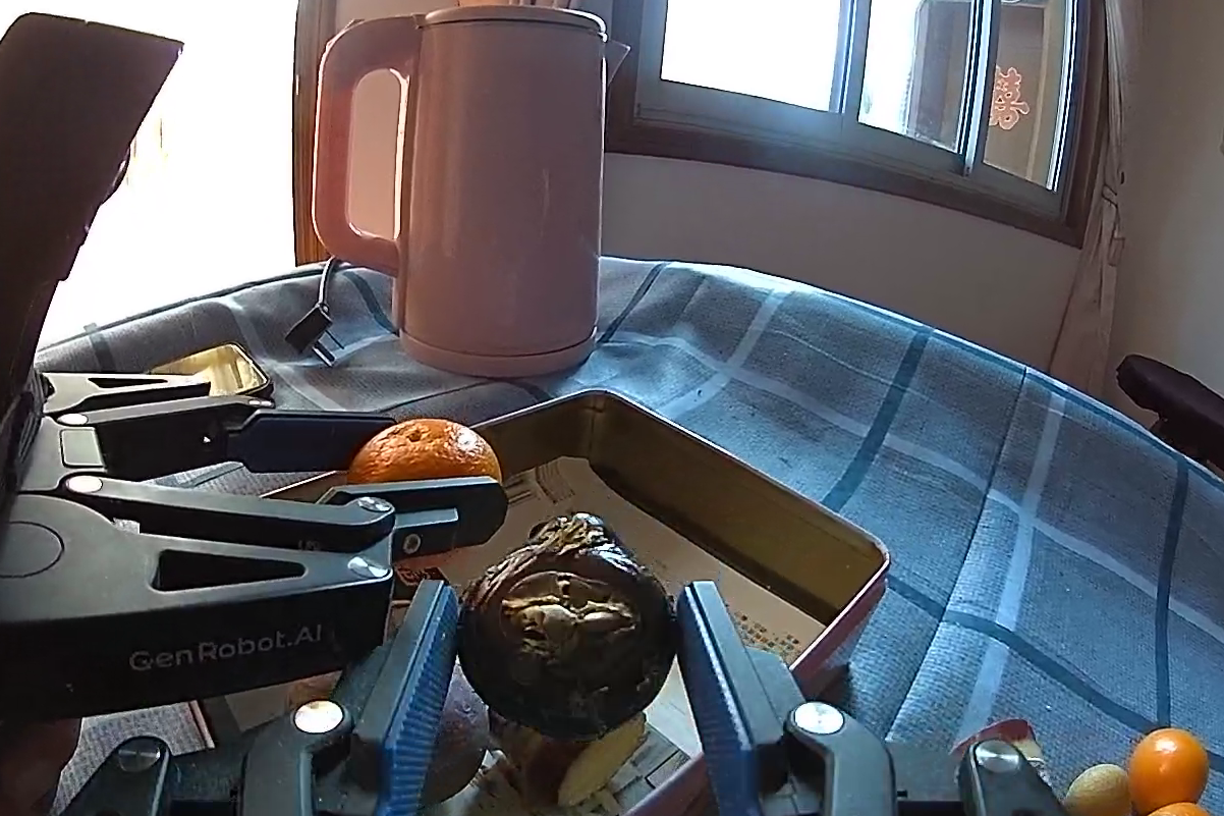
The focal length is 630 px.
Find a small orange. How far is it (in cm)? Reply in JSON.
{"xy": [422, 447], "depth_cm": 16.9}
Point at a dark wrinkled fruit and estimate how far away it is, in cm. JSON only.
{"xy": [568, 632], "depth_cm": 10.7}
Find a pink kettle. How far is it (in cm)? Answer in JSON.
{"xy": [495, 250], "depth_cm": 36.5}
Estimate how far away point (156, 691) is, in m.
0.07
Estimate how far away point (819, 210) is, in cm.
125.2
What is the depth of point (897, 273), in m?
1.41
